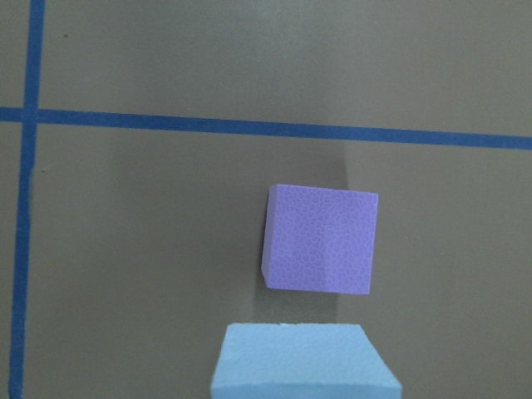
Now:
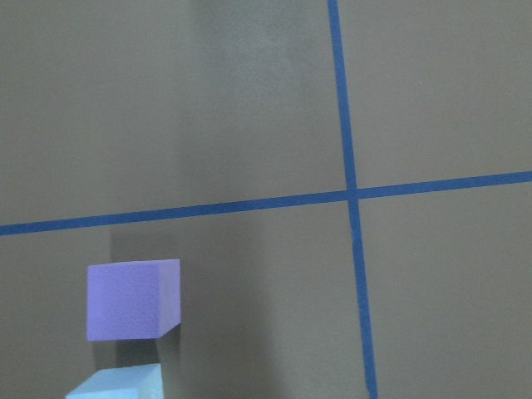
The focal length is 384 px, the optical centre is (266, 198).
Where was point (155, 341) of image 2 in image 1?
[306, 294]
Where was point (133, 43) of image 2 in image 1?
out of view
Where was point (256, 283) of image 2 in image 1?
[441, 238]
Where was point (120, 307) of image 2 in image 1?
[319, 247]
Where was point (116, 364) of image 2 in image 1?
[253, 318]
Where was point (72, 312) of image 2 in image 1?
[200, 246]
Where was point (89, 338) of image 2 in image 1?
[271, 285]
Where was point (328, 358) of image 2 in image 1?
[512, 336]
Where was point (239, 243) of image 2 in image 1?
[428, 184]
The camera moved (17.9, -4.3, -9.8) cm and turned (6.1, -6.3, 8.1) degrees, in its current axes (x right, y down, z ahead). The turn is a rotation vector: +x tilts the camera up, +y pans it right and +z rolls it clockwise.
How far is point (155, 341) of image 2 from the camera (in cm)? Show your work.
Same point in image 1: (306, 294)
Lens distortion: small
Without the rotation = (306, 294) rotated by (-6.1, 6.3, -8.1) degrees = (368, 331)
Disparity in x = 368 - 155 = 213 px
Pixels from centre = 368 - 266 = 102 px
Depth = (focal length * move right - pixels from centre * move ahead) / disparity = (384 * 17.9 - 102 * (-9.8)) / 213 = (6873.6 - (-999.6)) / 213 = 7873.2 / 213 = 37.0 cm
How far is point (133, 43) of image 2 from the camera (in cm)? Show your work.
Same point in image 1: out of view, so can't triangulate
Depth: about 39.6 cm
